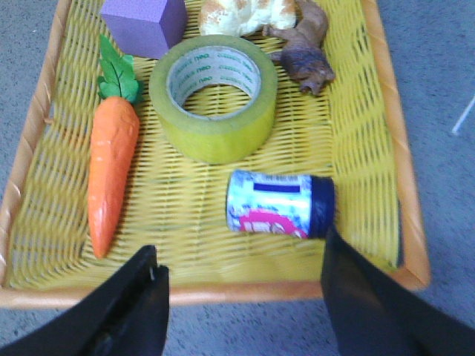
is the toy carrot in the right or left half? left
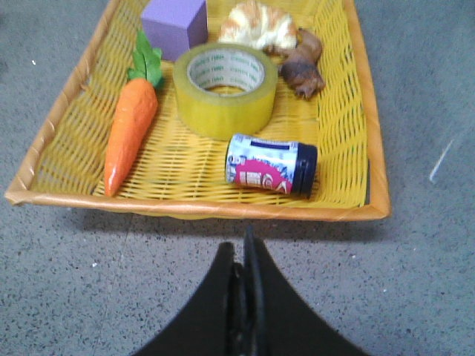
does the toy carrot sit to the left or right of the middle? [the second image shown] left
